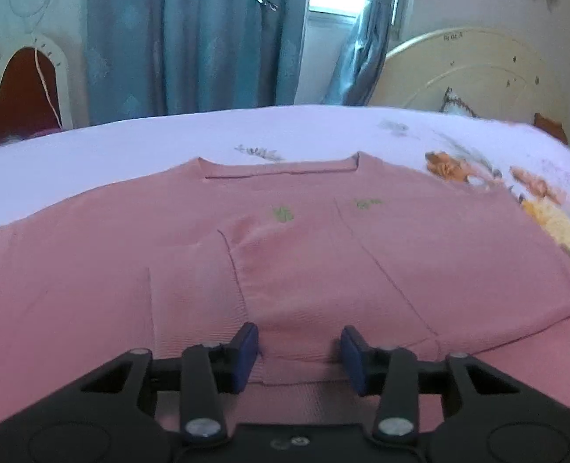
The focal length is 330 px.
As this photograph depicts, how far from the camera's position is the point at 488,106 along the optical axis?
1.470m

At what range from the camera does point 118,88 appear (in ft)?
3.556

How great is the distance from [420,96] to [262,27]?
81.8 cm

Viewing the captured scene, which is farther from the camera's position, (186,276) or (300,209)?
(300,209)

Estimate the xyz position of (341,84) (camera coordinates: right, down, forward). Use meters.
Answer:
(0.235, -0.635, 1.293)

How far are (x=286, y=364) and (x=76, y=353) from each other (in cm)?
11.2

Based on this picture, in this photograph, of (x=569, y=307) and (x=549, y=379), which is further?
(x=569, y=307)

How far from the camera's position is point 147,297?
0.584 ft

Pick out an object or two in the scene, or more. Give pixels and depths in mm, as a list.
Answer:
- blue curtains (185,37): 1058 mm

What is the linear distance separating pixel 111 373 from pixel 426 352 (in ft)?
0.482

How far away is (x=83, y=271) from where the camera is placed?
0.190 meters

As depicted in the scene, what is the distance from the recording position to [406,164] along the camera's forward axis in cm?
38.2

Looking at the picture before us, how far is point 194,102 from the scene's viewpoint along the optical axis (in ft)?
4.037

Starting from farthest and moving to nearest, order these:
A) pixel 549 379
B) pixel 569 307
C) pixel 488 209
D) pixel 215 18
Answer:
pixel 215 18 → pixel 488 209 → pixel 569 307 → pixel 549 379

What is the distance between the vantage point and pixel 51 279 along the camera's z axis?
180 mm

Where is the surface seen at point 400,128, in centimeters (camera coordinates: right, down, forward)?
(17.9, -16.4, 47.5)

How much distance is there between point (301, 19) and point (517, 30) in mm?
1297

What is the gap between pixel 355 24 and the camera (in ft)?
3.897
